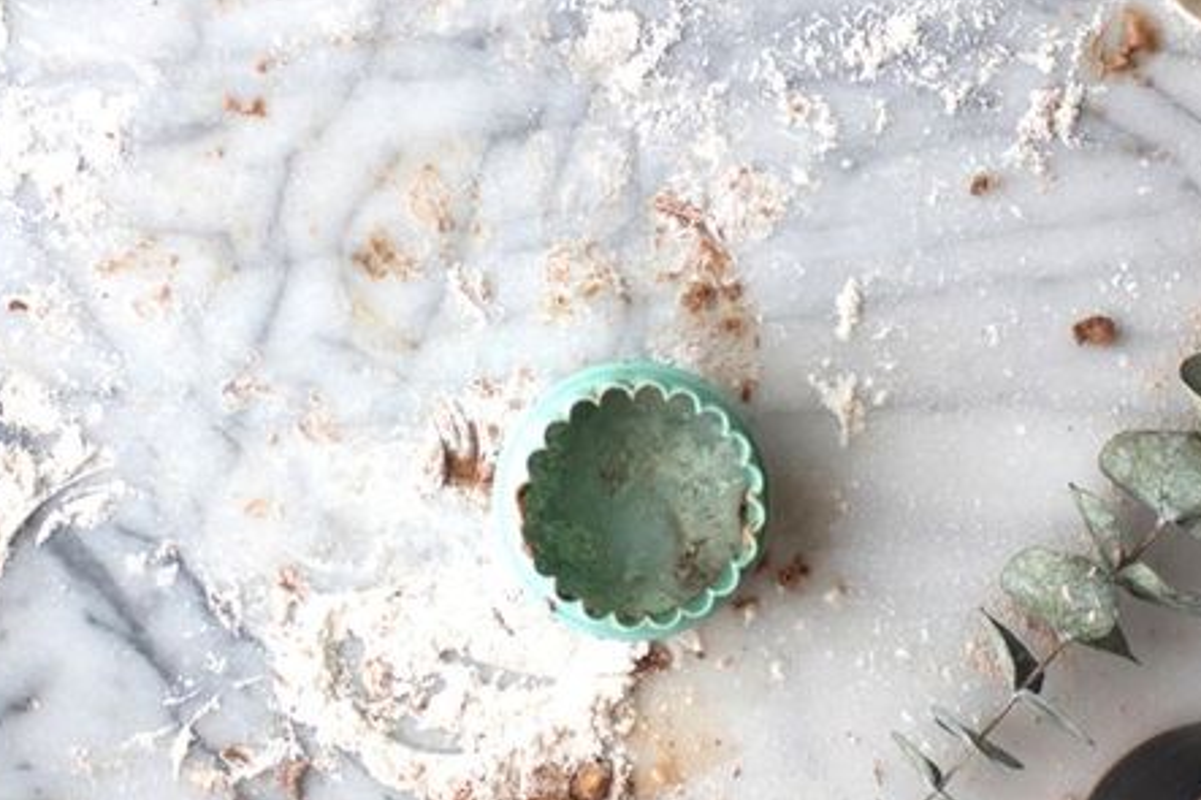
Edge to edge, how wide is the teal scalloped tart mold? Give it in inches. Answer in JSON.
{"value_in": 2.5}

